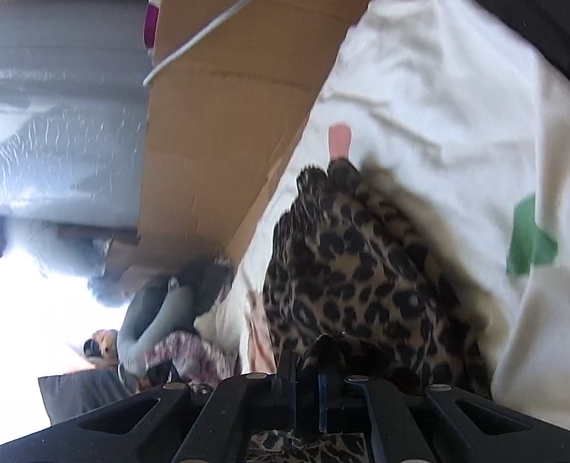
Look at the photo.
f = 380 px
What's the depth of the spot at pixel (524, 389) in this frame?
It's 13.7cm away.

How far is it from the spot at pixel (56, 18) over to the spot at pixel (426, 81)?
The distance is about 69.1cm.

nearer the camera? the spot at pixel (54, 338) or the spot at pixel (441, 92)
Pretty sure it's the spot at pixel (441, 92).

